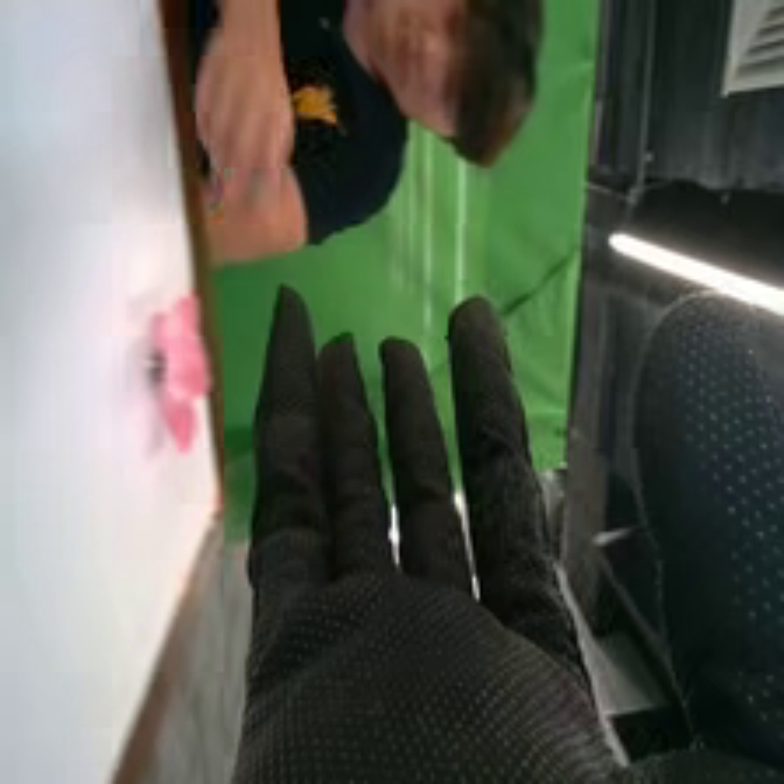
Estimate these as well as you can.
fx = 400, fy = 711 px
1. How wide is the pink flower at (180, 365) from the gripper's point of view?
4.2 cm
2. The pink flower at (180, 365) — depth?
32.3 cm
